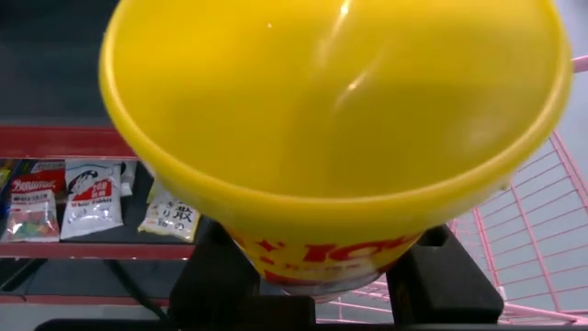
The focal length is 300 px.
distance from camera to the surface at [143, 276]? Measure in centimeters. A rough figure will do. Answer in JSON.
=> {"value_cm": 103}
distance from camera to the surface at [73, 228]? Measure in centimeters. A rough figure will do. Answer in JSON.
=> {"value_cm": 69}
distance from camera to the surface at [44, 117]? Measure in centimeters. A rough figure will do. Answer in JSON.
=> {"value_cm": 33}
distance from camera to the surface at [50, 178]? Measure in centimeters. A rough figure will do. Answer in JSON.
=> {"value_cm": 72}
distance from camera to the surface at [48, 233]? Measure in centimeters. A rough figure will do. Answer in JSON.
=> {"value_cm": 69}
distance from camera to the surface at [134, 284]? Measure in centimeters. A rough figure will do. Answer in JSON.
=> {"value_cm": 102}
